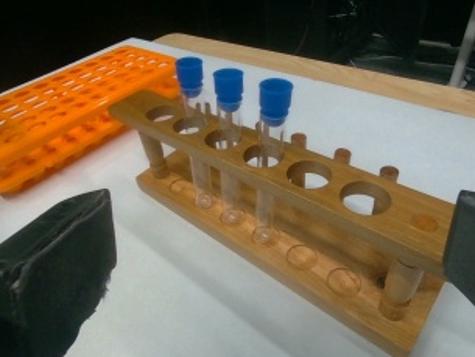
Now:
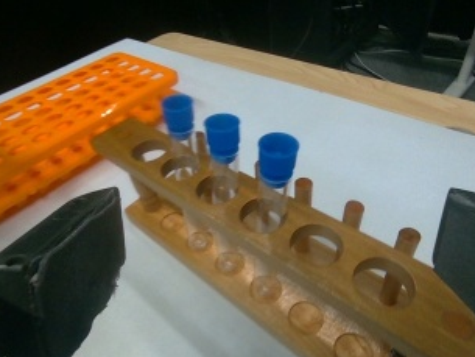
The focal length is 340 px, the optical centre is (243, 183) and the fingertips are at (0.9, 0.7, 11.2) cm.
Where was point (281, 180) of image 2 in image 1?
[278, 117]
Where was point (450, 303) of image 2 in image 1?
[419, 208]
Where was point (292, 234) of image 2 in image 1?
[288, 168]
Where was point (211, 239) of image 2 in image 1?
[216, 199]
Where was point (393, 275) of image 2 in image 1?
[375, 198]
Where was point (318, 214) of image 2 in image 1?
[311, 153]
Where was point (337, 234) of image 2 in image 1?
[326, 167]
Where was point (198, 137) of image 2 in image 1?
[206, 105]
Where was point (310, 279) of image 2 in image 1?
[302, 196]
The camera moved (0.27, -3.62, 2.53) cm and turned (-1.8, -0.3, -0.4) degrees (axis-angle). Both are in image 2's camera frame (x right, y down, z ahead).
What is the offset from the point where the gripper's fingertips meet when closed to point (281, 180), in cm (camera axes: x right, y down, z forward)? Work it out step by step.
In image 1: (278, 117)
Lens distortion: small
Without the rotation = (278, 117) rotated by (1.8, 0.3, 0.4) degrees = (281, 106)
Shift in y = 106 - 180 = -74 px
Pixels from centre = 106 - 183 = -77 px
Depth = (focal length · move down - pixels from centre · move ahead) / shift = (340 · (-3.62) - (-77) · 2.53) / (-74) = (-1230.8 - (-194.81)) / (-74) = -1035.99 / (-74) = 14.0 cm
Right of the camera = (x - centre x) · depth / focal length = (281 - 243) · 14.0 / 340 = 1.6 cm
Down from the camera = (y - centre y) · depth / focal length = (180 - 183) · 14.0 / 340 = -0.1 cm
Offset = (right, down, depth) - fingertips = (1.6, -0.1, 14.0) - (0.9, 0.7, 11.2) = (0.7, -0.8, 2.8) cm
If I closed now, would that point be between the fingertips? no
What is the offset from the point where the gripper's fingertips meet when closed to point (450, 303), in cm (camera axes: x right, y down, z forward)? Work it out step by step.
In image 1: (419, 208)
Lens distortion: small
Without the rotation = (419, 208) rotated by (1.8, 0.3, 0.4) degrees = (421, 199)
Shift in y = 199 - 303 = -104 px
Pixels from centre = 199 - 183 = 16 px
Depth = (focal length · move down - pixels from centre · move ahead) / shift = (340 · (-3.62) - 16 · 2.53) / (-104) = (-1230.8 - 40.48) / (-104) = -1271.28 / (-104) = 12.2 cm
Right of the camera = (x - centre x) · depth / focal length = (450 - 243) · 12.2 / 340 = 7.4 cm
Down from the camera = (y - centre y) · depth / focal length = (303 - 183) · 12.2 / 340 = 4.3 cm
Offset = (right, down, depth) - fingertips = (7.4, 4.3, 12.2) - (0.9, 0.7, 11.2) = (6.5, 3.6, 1.0) cm
If I closed now, would that point be between the fingertips? no
